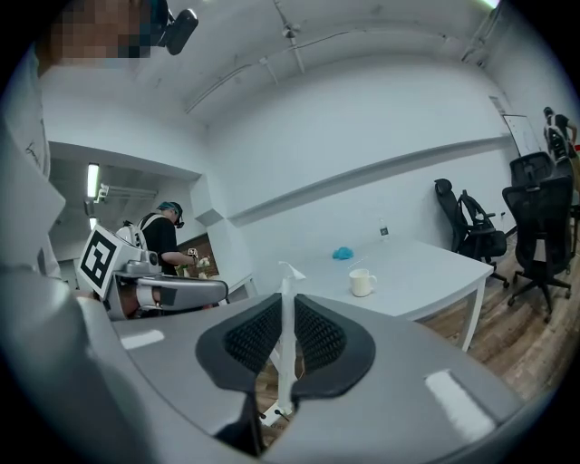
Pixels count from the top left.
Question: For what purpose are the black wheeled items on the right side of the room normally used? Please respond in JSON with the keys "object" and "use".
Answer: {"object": "office chairs", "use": "sitting, typically at a desk or table"}

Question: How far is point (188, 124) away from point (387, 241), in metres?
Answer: 2.91 m

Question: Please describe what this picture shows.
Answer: A wide-angle view from a gripper shows its dark jaws in front of a white table bearing a pale mug and a crumpled blue item, in a white-walled room with black office chairs and a person in a dark shirt standing in the background.

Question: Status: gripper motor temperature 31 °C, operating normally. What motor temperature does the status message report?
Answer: 31 °C

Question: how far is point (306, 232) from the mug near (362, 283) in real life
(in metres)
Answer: 1.07 m

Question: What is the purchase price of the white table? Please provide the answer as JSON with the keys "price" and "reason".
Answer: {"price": null, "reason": "The price of the table cannot be determined from a photo."}

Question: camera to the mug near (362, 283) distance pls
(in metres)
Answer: 0.49 m

